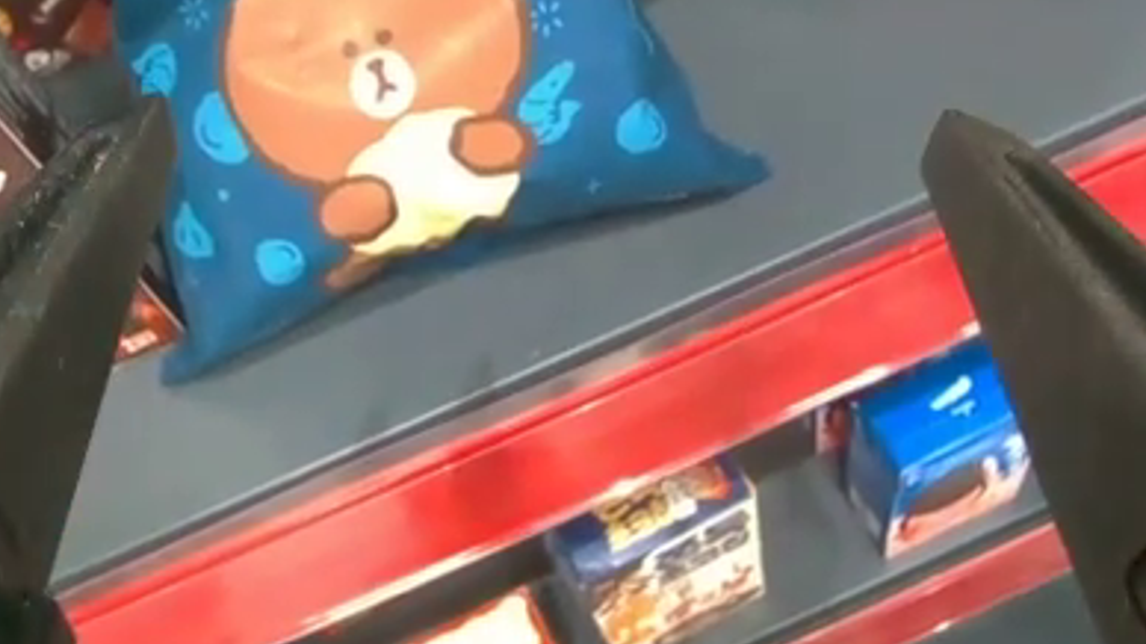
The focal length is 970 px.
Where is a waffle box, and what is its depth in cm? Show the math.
Location: (660, 553)
Edges: (585, 603), (755, 507)
Apparent size = √((755 − 585)² + (603 − 507)²) = 195 px
True size ≈ 10.7 cm
Distance from the camera = focal length × true size / apparent size = 970 × 10.7 / 195 = 53.2 cm
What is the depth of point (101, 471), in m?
0.313
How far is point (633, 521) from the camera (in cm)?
52.2
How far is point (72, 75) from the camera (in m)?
0.447
